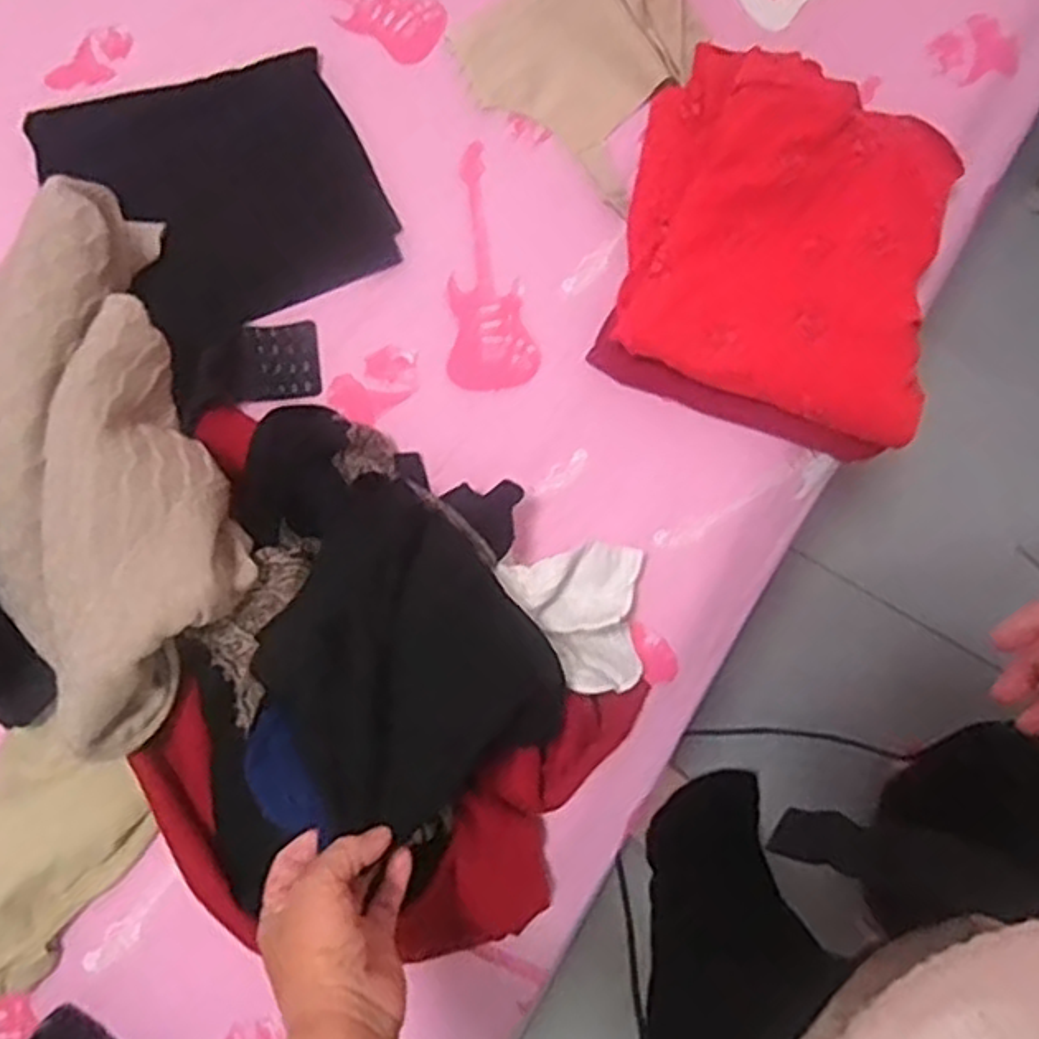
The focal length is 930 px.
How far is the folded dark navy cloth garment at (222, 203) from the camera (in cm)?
81.2
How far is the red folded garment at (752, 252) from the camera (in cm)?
77.8
